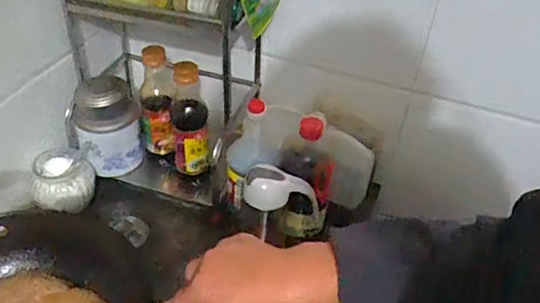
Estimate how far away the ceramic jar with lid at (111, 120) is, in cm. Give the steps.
Endpoints: (107, 74), (107, 178)
Physical span ≈ 18.8 cm
Span in the image = 178 - 74 = 104 px
Focal length ≈ 530 px
Depth = focal length × physical span / span in the image = 530 × 18.8 / 104 = 95.8 cm
